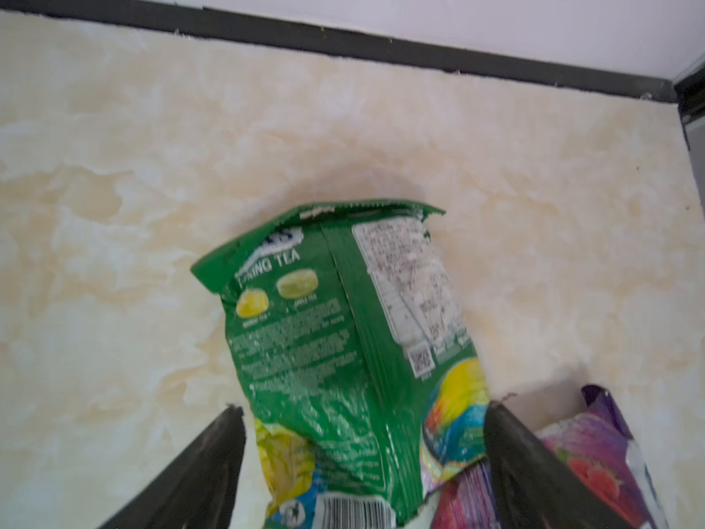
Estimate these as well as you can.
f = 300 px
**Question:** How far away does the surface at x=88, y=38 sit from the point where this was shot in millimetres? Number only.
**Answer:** 176

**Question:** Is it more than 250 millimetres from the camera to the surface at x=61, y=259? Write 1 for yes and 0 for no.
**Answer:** 0

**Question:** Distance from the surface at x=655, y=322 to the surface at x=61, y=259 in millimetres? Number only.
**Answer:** 368

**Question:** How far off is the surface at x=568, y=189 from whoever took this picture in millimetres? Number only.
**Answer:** 210

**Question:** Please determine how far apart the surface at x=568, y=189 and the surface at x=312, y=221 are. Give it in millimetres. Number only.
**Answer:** 194

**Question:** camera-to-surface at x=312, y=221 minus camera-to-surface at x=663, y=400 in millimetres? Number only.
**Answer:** -52

